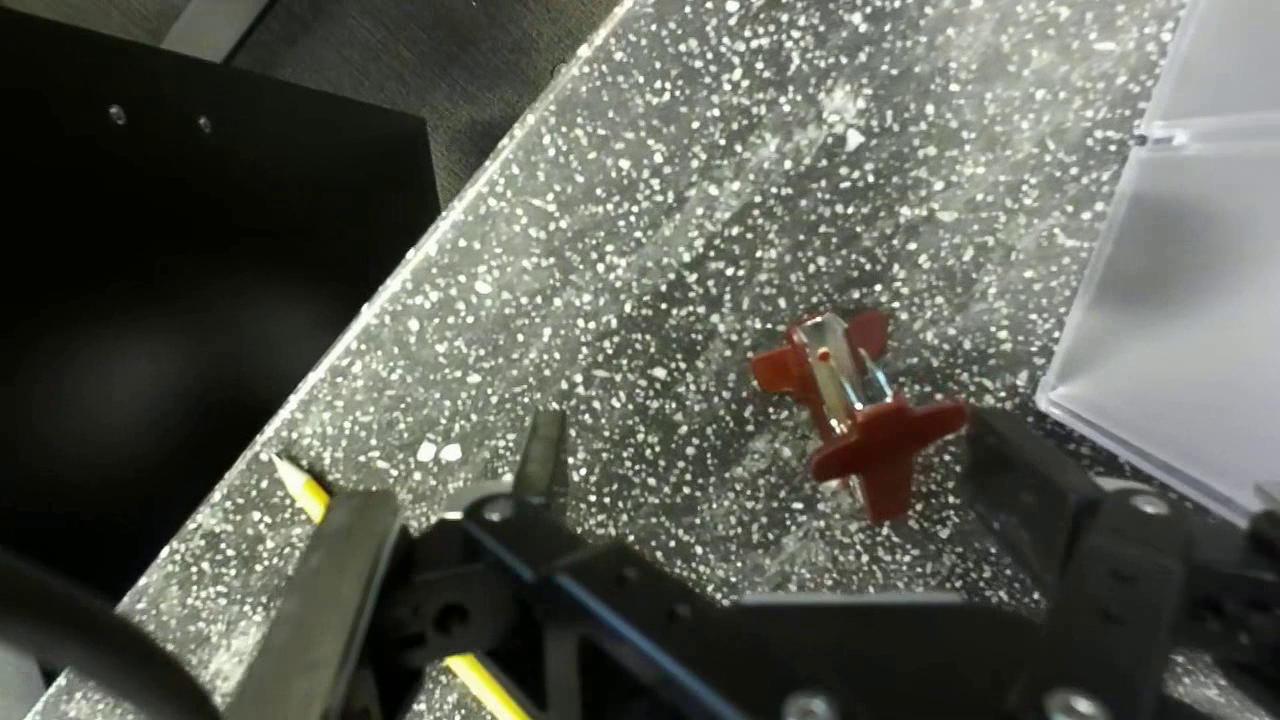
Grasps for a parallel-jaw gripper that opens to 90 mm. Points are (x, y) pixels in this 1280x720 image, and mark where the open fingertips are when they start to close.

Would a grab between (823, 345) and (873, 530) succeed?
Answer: No

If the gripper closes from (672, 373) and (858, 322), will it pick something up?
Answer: No

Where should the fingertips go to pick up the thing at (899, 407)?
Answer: [[759, 474], [940, 427]]

